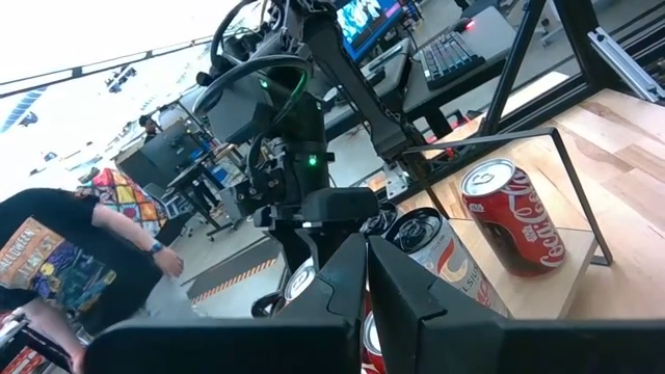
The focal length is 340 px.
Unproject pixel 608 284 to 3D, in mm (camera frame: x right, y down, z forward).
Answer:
(287, 99, 350)

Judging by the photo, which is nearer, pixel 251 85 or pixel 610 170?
pixel 251 85

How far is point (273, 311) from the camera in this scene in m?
0.69

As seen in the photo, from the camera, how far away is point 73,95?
448.1cm

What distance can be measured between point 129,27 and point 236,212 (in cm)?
457.8

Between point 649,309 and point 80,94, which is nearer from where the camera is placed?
point 649,309

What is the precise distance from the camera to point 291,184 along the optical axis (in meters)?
0.33

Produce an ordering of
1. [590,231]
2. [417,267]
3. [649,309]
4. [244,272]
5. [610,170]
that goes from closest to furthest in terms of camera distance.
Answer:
[417,267] < [649,309] < [590,231] < [610,170] < [244,272]

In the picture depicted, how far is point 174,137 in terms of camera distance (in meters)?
4.14

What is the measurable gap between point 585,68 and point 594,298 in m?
0.44

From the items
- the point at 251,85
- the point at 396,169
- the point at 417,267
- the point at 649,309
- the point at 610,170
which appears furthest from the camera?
the point at 396,169

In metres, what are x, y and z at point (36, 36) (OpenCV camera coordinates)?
(-2.749, -1.412, 3.071)

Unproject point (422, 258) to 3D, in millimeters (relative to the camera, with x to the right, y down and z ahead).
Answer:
(68, 53, 262)

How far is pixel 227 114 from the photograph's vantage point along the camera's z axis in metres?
0.29

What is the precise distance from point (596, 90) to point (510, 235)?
465mm

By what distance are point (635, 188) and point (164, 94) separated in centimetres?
554.0

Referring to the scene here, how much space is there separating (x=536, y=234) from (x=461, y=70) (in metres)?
0.69

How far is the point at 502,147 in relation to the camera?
0.65 m

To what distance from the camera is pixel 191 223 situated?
5733mm

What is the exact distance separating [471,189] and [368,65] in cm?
102.9

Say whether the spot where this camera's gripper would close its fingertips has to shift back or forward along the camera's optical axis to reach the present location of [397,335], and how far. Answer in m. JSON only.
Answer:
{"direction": "back", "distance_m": 0.037}

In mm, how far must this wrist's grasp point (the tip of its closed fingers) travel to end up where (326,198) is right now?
166

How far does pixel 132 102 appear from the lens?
4802mm

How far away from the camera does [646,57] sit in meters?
0.57

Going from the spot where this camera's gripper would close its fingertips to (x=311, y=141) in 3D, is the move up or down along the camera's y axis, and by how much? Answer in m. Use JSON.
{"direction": "up", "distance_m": 0.069}

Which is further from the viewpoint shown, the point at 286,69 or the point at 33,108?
the point at 33,108

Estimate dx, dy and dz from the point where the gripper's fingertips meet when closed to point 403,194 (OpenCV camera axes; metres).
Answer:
(0.136, -0.009, 0.611)
